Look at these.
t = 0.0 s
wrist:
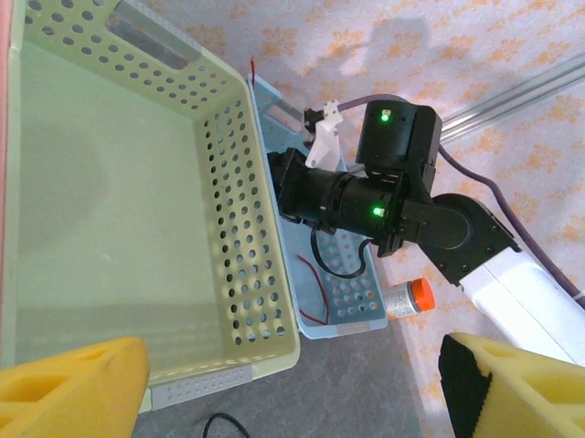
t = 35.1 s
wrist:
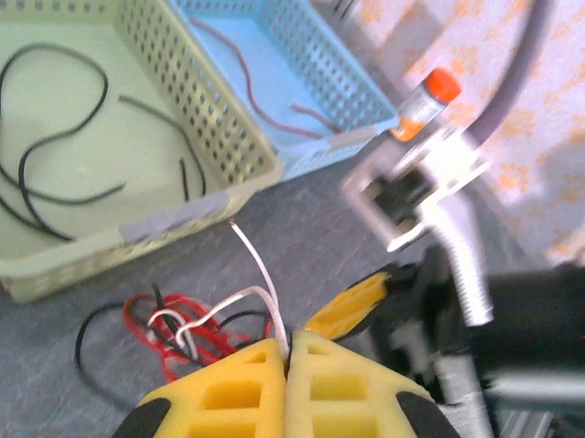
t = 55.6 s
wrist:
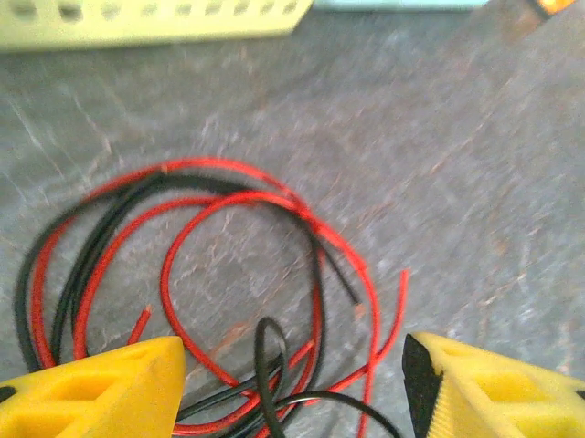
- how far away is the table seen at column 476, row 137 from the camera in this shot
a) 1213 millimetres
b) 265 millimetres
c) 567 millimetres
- b)
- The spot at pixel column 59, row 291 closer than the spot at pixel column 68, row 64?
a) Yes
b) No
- a)
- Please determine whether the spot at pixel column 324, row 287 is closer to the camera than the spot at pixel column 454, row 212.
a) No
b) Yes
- b)
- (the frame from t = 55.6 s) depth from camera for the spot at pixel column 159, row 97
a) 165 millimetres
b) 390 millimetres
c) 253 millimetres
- a)
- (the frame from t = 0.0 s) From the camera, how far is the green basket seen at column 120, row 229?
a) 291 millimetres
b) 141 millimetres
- a)
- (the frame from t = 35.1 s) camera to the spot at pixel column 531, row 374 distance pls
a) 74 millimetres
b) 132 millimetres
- b)
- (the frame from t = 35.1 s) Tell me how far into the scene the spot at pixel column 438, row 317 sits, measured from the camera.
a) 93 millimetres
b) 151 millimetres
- b)
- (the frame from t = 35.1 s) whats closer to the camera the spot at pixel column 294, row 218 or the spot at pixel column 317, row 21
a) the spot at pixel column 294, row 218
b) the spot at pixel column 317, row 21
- a)
